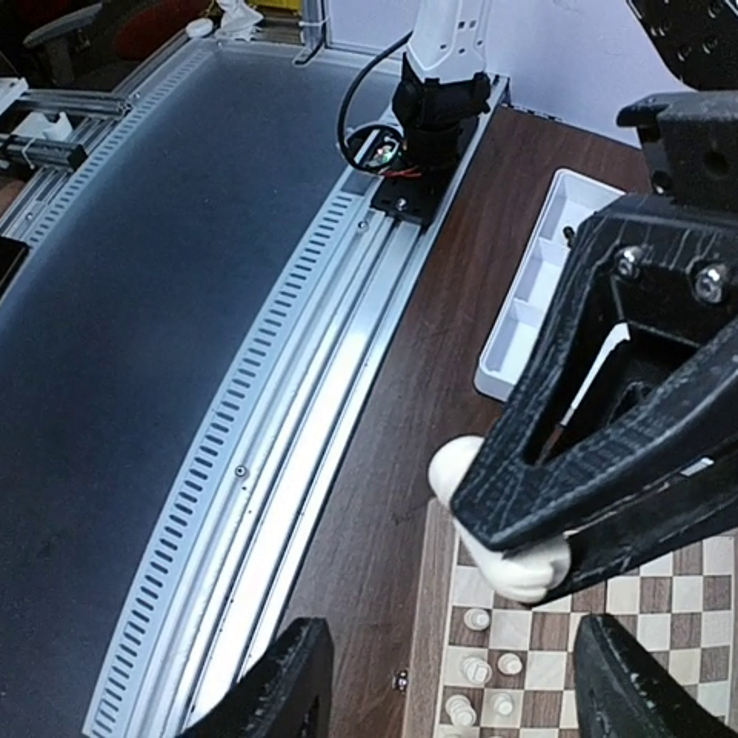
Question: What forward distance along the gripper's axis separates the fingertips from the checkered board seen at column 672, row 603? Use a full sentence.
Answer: Along the tool axis, the checkered board seen at column 672, row 603 sits beyond the tool tip by 19.3 centimetres.

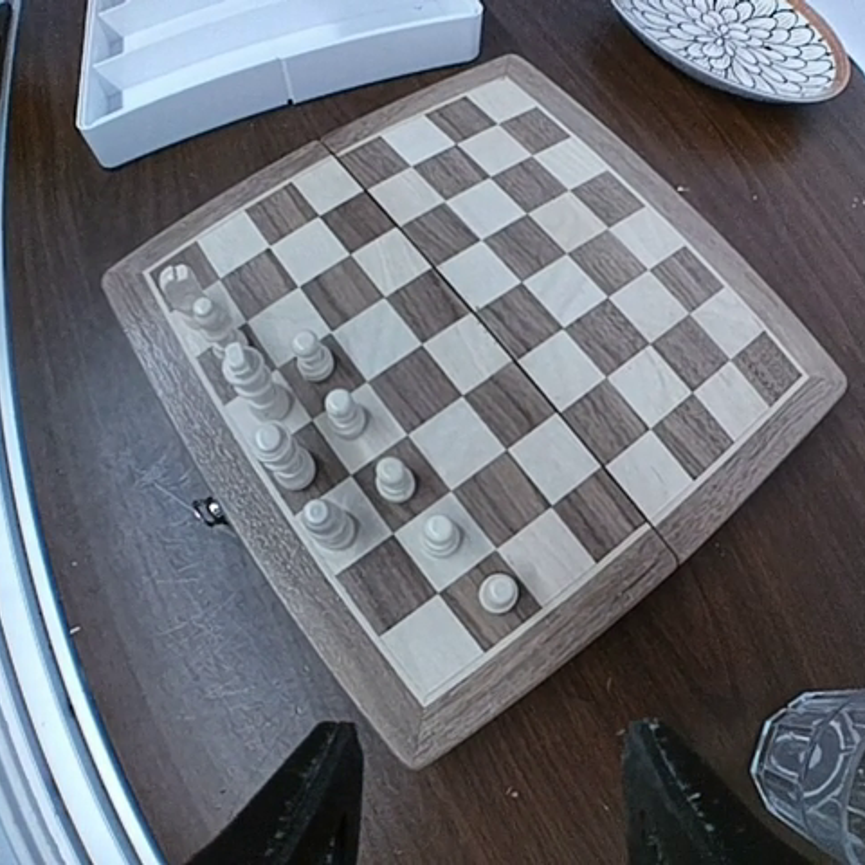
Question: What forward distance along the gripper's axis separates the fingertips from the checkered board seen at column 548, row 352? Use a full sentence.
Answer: Along the tool axis, the checkered board seen at column 548, row 352 sits beyond the tool tip by 20.4 centimetres.

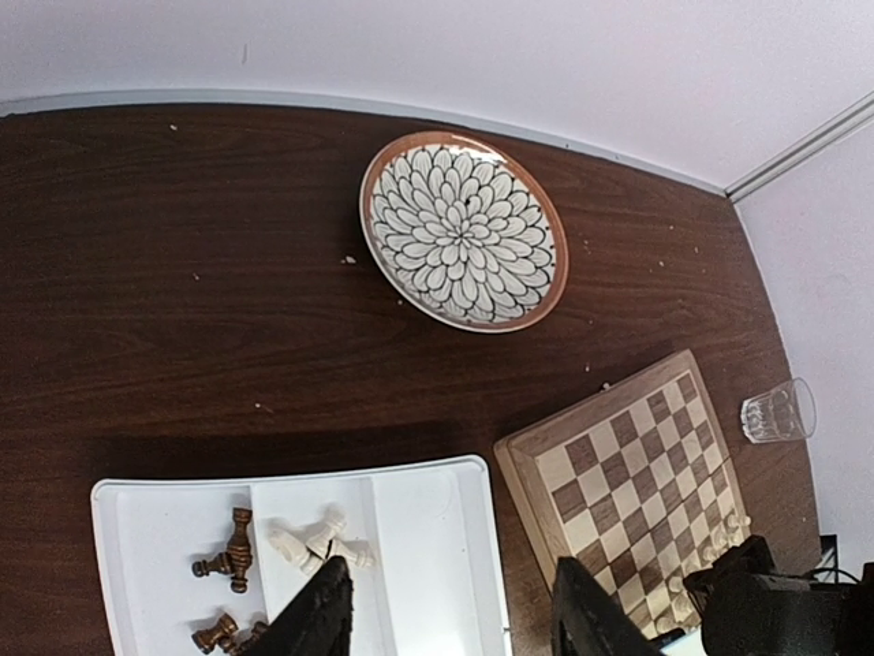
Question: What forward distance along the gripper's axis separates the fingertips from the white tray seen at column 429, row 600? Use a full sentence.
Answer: Along the tool axis, the white tray seen at column 429, row 600 sits beyond the tool tip by 13.9 centimetres.

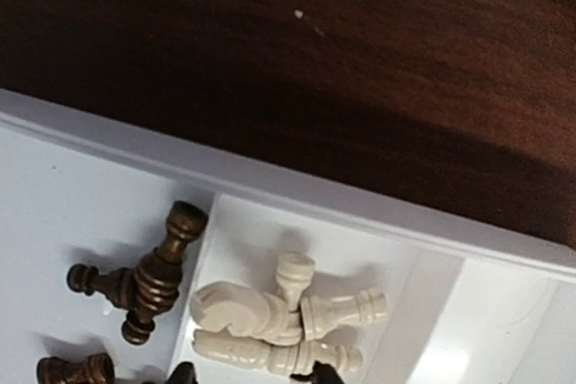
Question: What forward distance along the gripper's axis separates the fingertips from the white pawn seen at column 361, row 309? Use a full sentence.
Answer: Along the tool axis, the white pawn seen at column 361, row 309 sits beyond the tool tip by 4.9 centimetres.

